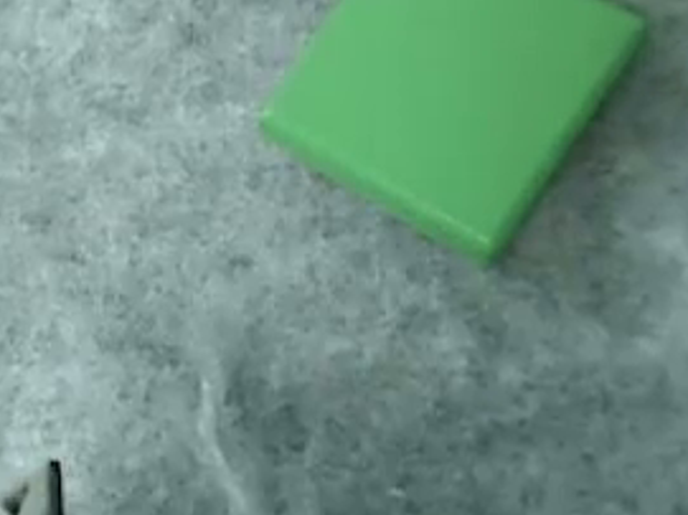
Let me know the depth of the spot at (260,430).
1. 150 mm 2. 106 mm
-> 1
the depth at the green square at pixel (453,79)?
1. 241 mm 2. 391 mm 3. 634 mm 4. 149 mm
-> 4
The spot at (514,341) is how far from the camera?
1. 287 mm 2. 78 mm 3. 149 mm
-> 3
